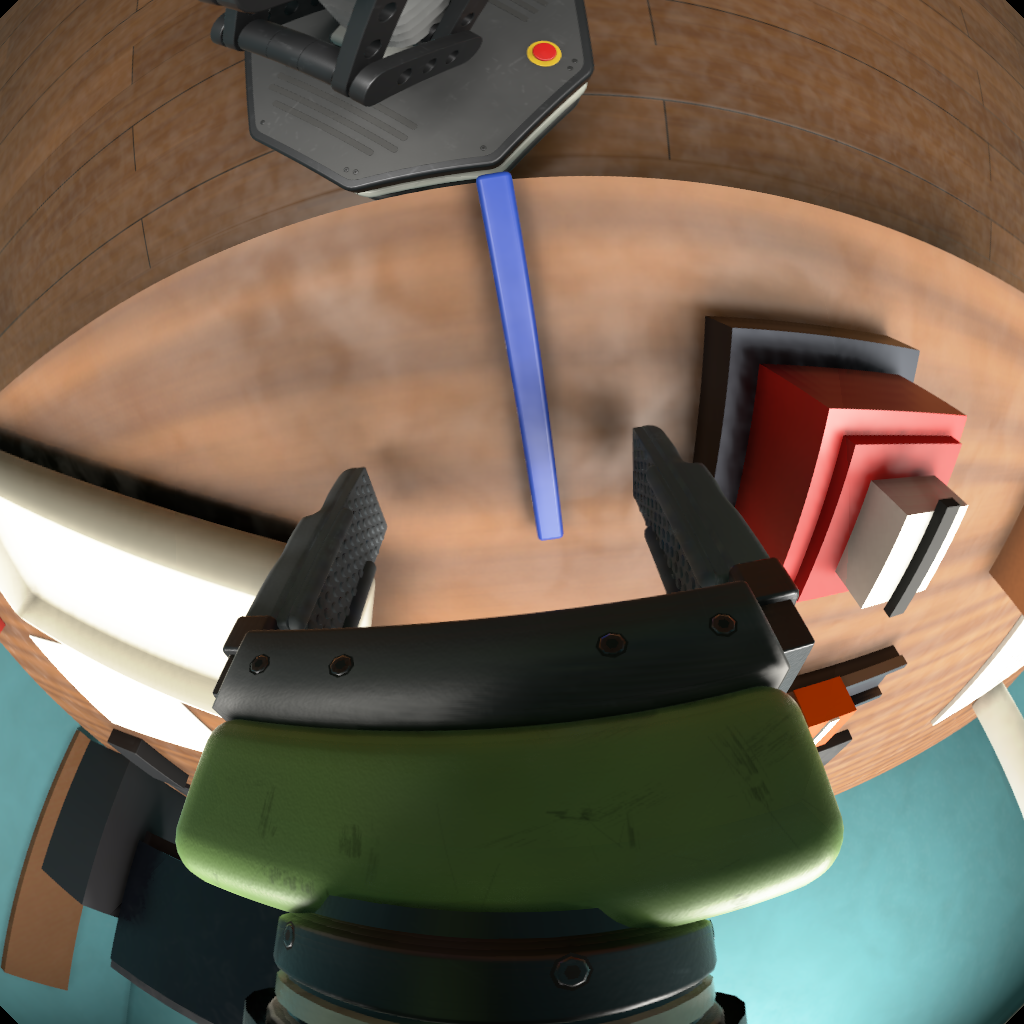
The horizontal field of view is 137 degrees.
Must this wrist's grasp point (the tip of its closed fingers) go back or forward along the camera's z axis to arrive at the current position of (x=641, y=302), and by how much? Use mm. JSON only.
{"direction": "back", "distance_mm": 20}

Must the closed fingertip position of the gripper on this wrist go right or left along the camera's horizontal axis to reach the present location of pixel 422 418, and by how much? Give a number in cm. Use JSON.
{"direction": "left", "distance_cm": 3.0}

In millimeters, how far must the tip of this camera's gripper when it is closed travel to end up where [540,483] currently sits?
18

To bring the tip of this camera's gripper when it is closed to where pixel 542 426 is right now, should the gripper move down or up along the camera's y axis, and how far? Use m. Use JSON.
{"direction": "up", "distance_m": 0.018}

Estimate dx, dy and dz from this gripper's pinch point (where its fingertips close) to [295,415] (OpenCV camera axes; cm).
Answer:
(-8.4, -2.7, 0.2)

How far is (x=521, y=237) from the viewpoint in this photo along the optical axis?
0.11 meters

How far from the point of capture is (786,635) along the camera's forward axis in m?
0.07

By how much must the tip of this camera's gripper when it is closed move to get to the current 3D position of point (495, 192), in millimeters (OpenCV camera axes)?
(-1, -84, -49)

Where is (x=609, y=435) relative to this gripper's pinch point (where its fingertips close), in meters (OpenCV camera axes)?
(0.042, -0.018, 0.010)

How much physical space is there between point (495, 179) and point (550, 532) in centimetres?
13.3

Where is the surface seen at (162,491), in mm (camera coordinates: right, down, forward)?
(-184, -11, 174)

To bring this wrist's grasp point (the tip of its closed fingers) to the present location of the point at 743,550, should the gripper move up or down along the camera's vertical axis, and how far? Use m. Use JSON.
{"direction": "down", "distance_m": 0.020}

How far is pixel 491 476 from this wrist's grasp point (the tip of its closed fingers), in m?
0.02

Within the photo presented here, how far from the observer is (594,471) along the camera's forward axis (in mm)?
172

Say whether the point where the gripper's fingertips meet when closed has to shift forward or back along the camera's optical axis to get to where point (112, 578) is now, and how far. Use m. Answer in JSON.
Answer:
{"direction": "forward", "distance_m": 0.041}

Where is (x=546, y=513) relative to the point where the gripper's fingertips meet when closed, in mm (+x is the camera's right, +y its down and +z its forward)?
(18, 12, 17)

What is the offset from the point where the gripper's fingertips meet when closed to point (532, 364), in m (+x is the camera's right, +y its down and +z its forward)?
(0.011, -0.037, -0.017)

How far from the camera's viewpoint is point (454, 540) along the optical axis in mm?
192
